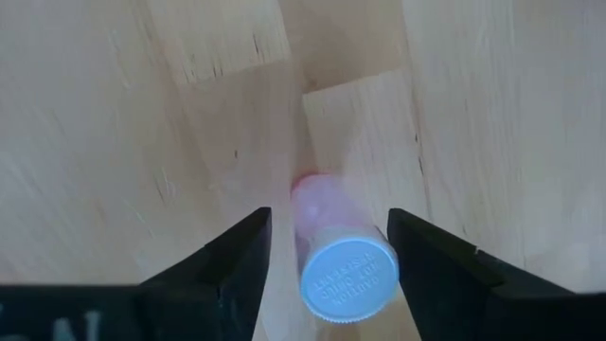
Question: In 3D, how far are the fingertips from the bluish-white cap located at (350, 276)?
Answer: About 3.2 cm.

